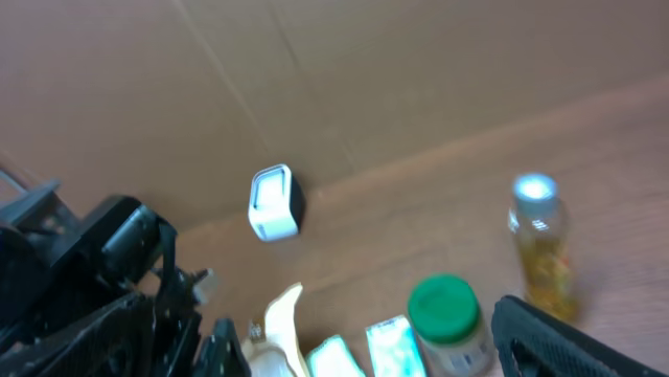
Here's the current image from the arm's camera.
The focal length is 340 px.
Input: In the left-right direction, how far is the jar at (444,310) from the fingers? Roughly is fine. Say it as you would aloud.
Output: Ten centimetres right.
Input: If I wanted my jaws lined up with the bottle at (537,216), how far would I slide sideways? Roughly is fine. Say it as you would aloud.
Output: Seventeen centimetres right.
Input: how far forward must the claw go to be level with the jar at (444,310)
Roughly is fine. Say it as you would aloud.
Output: Seventeen centimetres.
